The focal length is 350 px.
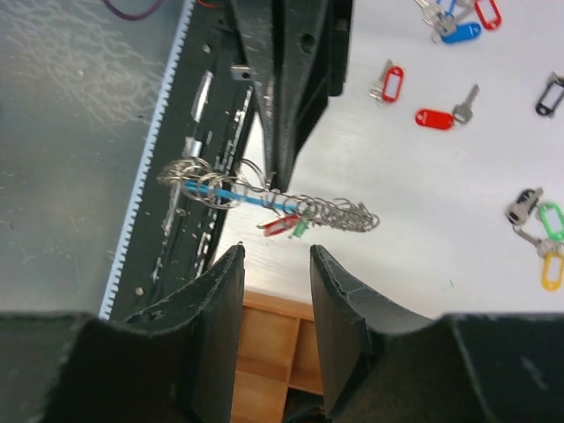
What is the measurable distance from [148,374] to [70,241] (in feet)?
1.751

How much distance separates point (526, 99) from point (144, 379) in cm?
53.2

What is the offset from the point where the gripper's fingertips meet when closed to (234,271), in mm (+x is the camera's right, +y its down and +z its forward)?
(-14, 3, -36)

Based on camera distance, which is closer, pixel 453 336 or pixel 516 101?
pixel 453 336

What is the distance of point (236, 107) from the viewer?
0.471 meters

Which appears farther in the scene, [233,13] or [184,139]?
[184,139]

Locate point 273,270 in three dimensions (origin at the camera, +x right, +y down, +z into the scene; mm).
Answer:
(-11, 77, 463)

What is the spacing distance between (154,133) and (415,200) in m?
0.367

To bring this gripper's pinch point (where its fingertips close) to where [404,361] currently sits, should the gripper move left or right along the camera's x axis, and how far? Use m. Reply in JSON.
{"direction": "right", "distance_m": 0.018}

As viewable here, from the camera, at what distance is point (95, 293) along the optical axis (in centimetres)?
48.9

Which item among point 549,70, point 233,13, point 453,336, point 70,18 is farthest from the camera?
point 70,18

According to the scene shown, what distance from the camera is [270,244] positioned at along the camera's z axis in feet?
1.521

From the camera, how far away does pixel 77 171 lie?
0.495m

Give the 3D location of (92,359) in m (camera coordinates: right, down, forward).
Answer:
(-0.018, 0.014, 0.033)

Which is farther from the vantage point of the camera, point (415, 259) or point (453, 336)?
point (415, 259)

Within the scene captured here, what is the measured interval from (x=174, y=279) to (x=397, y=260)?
0.303 meters

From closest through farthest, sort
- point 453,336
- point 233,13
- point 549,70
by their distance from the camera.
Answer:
point 453,336
point 233,13
point 549,70

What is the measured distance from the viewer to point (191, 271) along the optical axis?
1.555 feet

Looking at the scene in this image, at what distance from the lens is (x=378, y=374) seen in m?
0.057

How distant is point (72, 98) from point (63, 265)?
0.802ft

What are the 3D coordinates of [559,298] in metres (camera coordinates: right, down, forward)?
(0.343, 0.106, 0.421)

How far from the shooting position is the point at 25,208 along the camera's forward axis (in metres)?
0.502

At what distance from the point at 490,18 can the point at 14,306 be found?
76.8 centimetres

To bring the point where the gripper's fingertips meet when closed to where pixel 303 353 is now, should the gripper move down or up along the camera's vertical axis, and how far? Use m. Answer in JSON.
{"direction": "down", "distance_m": 0.168}

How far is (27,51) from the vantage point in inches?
19.97

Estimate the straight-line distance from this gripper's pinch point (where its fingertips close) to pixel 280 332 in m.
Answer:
0.336

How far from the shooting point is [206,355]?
0.219 ft
